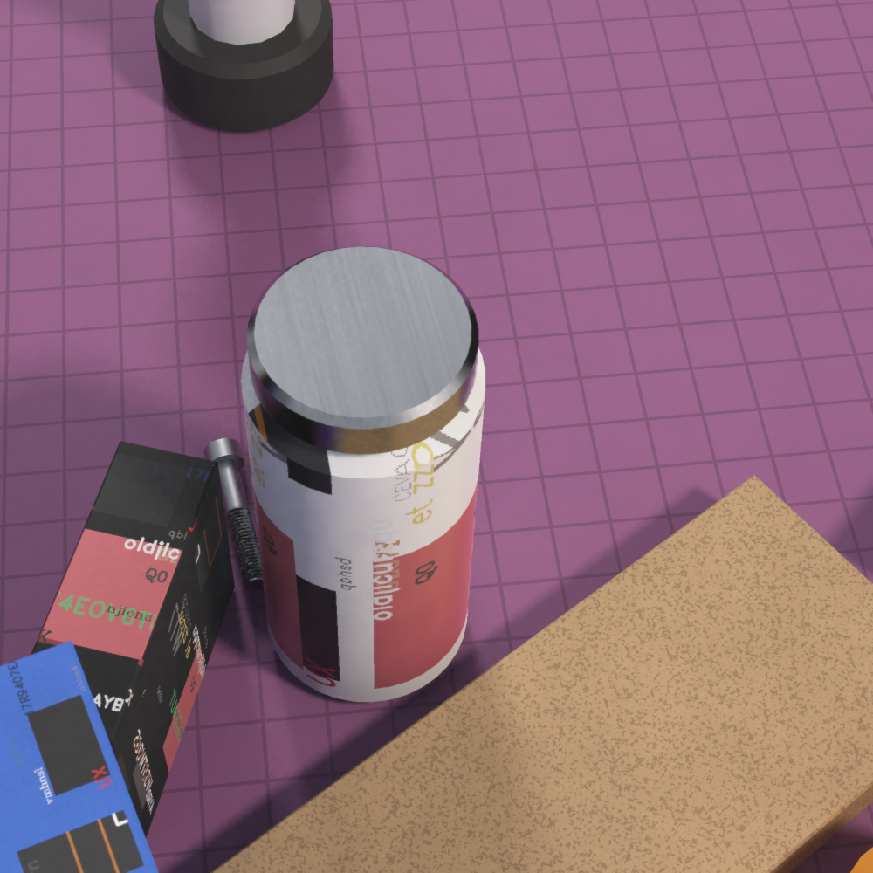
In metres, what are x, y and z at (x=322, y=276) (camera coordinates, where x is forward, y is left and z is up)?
(0.459, 0.029, 0.041)

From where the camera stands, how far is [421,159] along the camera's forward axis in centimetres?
68.9

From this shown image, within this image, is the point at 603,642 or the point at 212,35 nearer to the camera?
the point at 603,642

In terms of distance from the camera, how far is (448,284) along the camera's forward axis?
458 millimetres

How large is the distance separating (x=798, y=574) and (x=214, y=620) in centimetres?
18.3

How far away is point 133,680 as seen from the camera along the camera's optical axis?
477 mm

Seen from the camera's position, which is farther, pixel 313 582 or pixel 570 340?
pixel 570 340

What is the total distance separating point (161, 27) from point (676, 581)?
0.30 meters

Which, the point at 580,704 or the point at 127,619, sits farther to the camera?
the point at 580,704

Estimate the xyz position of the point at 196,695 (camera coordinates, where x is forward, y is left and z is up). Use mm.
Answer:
(557, 75, -81)

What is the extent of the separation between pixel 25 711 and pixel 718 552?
26.7cm

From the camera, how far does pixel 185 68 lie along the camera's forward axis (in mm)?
672

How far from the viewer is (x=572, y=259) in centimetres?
66.2

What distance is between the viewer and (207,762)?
54.4 centimetres

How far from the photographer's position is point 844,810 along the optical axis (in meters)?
0.52

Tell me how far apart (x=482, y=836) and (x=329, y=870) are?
0.145 feet

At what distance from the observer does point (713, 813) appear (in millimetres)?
512
